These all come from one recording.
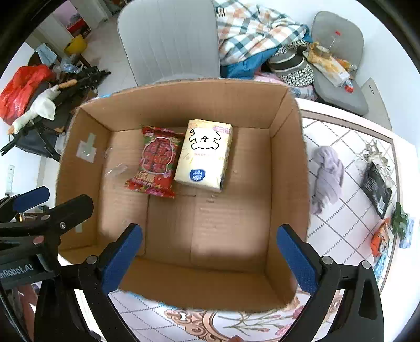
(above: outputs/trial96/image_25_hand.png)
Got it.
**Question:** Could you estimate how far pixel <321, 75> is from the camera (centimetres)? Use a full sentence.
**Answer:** Pixel <321, 75> is at a depth of 55.7 cm.

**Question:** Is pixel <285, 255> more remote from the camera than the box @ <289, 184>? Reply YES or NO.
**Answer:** NO.

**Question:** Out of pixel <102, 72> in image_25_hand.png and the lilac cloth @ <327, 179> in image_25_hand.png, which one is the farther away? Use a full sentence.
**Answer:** Comparing how far pixel <102, 72> in image_25_hand.png and the lilac cloth @ <327, 179> in image_25_hand.png are from the camera, the farther is pixel <102, 72> in image_25_hand.png.

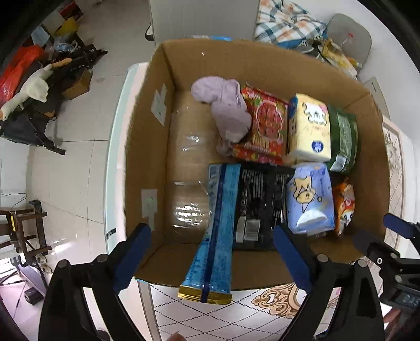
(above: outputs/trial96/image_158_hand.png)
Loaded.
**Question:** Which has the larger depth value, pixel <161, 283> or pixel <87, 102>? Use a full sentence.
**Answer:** Between pixel <161, 283> and pixel <87, 102>, the greater distance from the camera belongs to pixel <87, 102>.

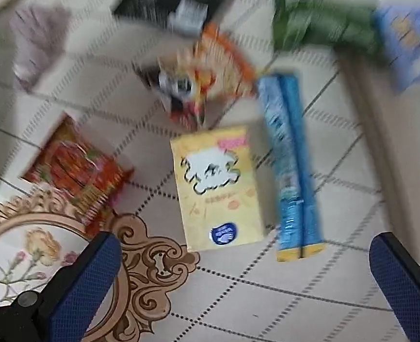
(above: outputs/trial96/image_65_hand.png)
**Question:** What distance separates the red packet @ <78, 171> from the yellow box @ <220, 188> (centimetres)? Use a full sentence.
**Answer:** As the crow flies, the red packet @ <78, 171> to the yellow box @ <220, 188> is 13.8 cm.

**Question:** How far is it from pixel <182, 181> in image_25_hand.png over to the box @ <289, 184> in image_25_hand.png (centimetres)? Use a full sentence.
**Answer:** The distance of pixel <182, 181> in image_25_hand.png from the box @ <289, 184> in image_25_hand.png is about 13.2 cm.

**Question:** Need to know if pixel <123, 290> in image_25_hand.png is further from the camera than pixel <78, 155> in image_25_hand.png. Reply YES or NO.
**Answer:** NO.

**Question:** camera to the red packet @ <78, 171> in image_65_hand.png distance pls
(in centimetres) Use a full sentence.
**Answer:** By my estimate, the red packet @ <78, 171> in image_65_hand.png is 26.4 cm from the camera.

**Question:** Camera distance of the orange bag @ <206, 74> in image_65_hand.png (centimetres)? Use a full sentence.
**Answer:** From the lens, the orange bag @ <206, 74> in image_65_hand.png is about 24.8 cm away.

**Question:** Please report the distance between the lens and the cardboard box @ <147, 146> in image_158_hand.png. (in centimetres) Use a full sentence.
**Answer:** The distance from the camera to the cardboard box @ <147, 146> in image_158_hand.png is 15.5 cm.

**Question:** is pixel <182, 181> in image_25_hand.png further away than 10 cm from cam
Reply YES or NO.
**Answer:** YES.

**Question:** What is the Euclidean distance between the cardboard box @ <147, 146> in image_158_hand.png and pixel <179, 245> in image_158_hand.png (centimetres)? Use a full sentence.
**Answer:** As the crow flies, the cardboard box @ <147, 146> in image_158_hand.png to pixel <179, 245> in image_158_hand.png is 13.4 cm.

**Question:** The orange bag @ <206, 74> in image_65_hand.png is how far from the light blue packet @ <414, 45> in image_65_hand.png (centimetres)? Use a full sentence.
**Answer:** The real-world distance between the light blue packet @ <414, 45> in image_65_hand.png and the orange bag @ <206, 74> in image_65_hand.png is approximately 21.0 cm.

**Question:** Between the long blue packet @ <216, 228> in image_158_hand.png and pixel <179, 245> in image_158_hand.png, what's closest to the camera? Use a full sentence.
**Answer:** Of the long blue packet @ <216, 228> in image_158_hand.png and pixel <179, 245> in image_158_hand.png, the shallower in depth is the long blue packet @ <216, 228> in image_158_hand.png.

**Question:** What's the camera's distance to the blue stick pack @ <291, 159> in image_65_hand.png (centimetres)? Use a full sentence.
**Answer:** By my estimate, the blue stick pack @ <291, 159> in image_65_hand.png is 24.9 cm from the camera.

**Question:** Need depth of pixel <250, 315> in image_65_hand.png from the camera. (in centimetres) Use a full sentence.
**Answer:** Pixel <250, 315> in image_65_hand.png lies at roughly 25.9 cm from the camera.

